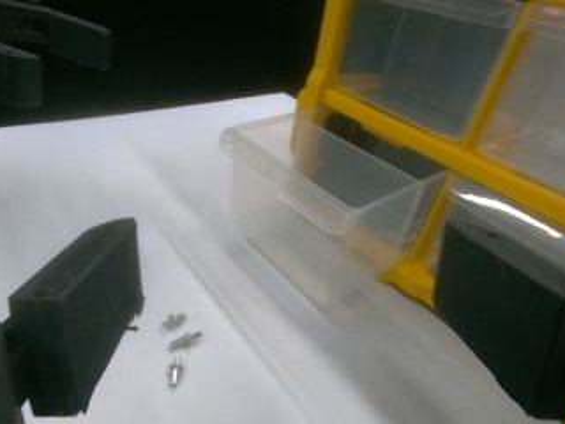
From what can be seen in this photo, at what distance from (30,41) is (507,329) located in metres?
0.288

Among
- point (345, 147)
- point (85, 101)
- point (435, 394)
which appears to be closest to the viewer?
point (435, 394)

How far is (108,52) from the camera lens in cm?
23.4

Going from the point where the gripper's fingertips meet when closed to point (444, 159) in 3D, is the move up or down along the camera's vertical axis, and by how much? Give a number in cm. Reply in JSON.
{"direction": "up", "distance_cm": 3.9}

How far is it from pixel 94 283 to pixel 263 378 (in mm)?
184

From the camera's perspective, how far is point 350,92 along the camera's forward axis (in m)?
0.304

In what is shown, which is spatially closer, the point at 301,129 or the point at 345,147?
the point at 345,147

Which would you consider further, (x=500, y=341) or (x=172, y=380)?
(x=172, y=380)

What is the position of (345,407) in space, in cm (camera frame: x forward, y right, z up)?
(22.4, 3.6, -11.3)

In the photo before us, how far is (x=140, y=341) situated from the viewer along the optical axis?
0.234 m

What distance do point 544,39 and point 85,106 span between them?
537 mm

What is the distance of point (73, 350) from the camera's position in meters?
0.063

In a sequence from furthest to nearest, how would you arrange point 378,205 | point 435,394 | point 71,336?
point 435,394, point 378,205, point 71,336

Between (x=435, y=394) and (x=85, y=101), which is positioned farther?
(x=85, y=101)

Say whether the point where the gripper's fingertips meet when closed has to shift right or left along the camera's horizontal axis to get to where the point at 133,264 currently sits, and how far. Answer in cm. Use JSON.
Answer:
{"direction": "left", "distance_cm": 3.5}

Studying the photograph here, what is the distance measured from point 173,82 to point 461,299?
610 mm

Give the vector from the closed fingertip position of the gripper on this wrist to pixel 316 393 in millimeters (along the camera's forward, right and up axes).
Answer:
(116, 20, -100)

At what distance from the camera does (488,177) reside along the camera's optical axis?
232 millimetres

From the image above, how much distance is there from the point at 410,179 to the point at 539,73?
84 mm

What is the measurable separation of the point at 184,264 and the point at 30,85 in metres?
0.170

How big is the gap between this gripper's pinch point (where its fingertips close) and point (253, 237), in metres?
0.196

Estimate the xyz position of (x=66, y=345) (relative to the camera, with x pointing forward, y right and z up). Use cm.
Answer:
(6.1, -3.6, -2.2)

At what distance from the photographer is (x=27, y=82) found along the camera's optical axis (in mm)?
160

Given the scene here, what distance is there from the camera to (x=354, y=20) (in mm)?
289

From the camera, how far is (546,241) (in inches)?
8.55

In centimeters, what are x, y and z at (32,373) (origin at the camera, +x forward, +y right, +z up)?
(6.1, -4.2, -2.7)

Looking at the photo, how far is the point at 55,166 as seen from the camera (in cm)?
37.7
